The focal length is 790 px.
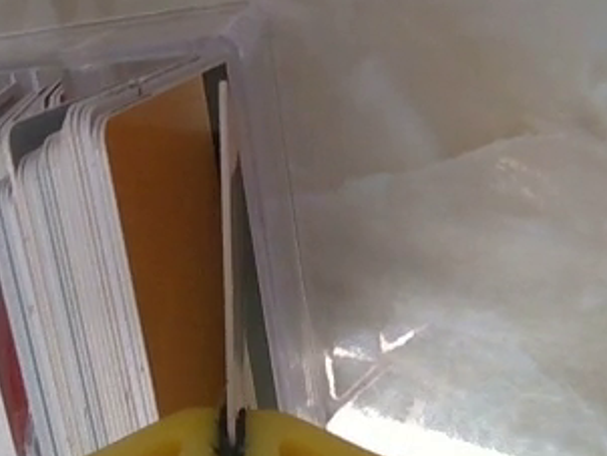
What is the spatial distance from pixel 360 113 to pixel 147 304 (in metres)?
0.066

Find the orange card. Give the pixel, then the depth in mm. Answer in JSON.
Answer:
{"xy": [169, 246], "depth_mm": 135}

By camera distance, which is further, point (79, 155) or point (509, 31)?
point (509, 31)

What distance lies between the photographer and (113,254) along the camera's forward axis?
12.6 cm

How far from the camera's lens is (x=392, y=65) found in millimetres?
164

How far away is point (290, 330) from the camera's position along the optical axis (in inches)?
7.31

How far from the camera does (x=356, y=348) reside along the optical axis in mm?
190

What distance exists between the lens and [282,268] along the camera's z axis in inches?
7.12

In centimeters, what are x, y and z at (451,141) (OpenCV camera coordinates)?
(3.0, -1.8, 16.5)

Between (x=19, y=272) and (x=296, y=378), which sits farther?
(x=296, y=378)

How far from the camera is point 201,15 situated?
17.1 centimetres

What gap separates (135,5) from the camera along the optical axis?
6.98 inches

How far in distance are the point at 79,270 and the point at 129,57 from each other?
0.059 m

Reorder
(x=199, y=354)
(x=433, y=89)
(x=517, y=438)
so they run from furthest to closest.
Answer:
(x=517, y=438) > (x=433, y=89) > (x=199, y=354)

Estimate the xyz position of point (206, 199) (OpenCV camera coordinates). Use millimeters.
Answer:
(-18, -5, 142)

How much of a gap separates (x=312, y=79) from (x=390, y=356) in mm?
66

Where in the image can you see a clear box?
[274,165]

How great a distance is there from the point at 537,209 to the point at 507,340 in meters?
0.030

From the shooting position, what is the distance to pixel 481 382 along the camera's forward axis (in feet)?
0.599
